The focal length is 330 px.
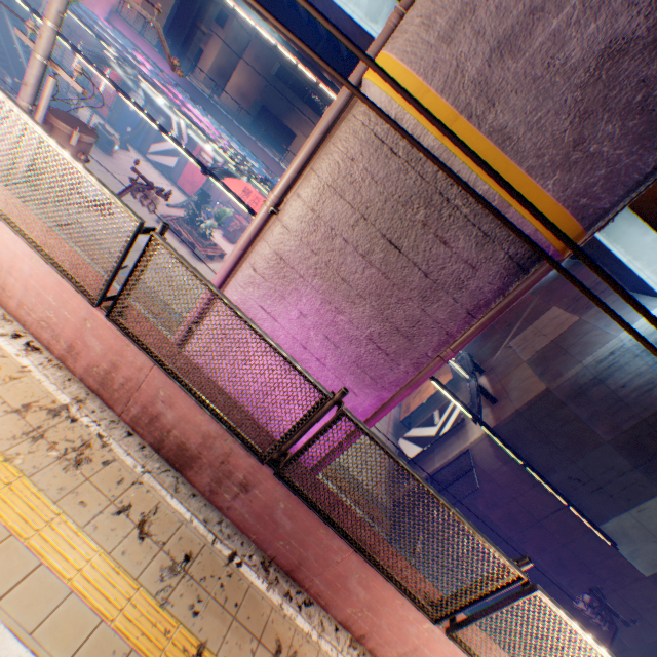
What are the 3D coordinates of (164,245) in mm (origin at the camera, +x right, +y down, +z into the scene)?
(-1612, -814, 3234)

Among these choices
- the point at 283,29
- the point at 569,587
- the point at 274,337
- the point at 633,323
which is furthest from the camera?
the point at 569,587

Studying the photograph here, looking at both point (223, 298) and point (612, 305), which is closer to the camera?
point (223, 298)

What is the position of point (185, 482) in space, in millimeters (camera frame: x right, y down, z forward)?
(-1730, 1867, 3969)

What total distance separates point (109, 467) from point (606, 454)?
1718 cm

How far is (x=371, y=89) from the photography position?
154 inches

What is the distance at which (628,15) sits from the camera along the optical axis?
3.16 meters

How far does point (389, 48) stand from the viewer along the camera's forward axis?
12.4ft

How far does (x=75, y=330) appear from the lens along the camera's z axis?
3840 millimetres

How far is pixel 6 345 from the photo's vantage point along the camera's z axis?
149 inches

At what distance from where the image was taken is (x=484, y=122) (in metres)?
3.66

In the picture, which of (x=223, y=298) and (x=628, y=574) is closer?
(x=223, y=298)

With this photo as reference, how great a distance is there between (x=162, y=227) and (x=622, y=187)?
16.0ft

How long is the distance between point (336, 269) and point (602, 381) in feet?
44.5

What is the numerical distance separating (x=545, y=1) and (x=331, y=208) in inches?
115

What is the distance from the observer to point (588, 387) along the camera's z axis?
12875 mm

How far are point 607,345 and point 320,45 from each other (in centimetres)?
2446

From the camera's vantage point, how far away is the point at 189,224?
22.3 metres

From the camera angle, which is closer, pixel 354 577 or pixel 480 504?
pixel 354 577

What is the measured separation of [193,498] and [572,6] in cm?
660

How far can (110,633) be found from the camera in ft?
8.87

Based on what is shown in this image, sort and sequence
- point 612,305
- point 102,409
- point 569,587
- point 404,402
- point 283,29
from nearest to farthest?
point 283,29 → point 102,409 → point 612,305 → point 569,587 → point 404,402

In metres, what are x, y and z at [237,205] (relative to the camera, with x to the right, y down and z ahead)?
(-7.49, -10.11, 27.08)
